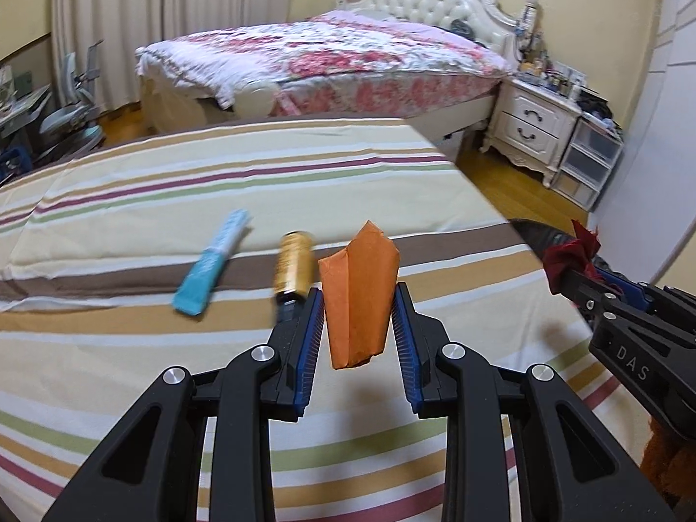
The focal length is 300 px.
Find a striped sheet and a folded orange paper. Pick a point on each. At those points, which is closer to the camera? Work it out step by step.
Striped sheet: at (158, 187), depth ≈ 26.7 cm
Folded orange paper: at (360, 319), depth ≈ 10.7 cm
Compare the depths: 10.7 < 26.7
Closer to the camera: folded orange paper
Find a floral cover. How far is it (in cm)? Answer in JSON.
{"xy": [334, 56], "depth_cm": 78.3}
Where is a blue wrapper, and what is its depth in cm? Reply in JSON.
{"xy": [214, 268], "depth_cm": 19.1}
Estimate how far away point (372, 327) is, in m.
0.105
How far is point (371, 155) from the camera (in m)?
0.341
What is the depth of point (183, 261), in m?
0.201
